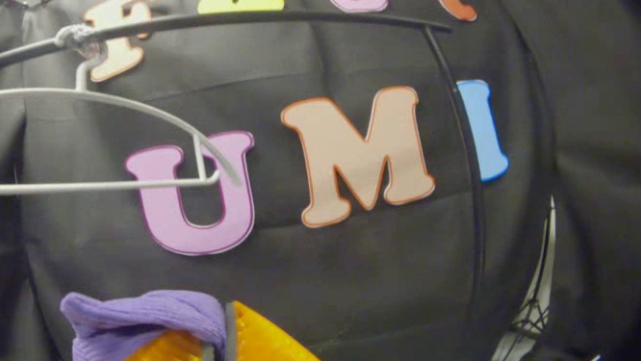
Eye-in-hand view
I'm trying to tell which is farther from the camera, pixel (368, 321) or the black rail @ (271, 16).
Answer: Pixel (368, 321).
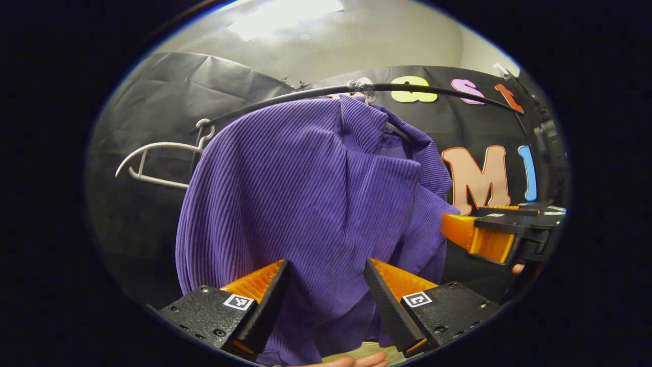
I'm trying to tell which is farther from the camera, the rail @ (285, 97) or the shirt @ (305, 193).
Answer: The rail.
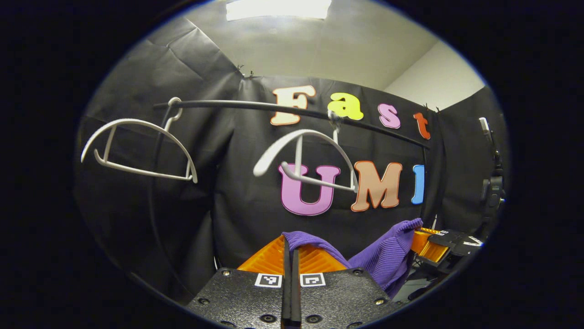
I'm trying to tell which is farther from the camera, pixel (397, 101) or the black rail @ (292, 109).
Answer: Pixel (397, 101).
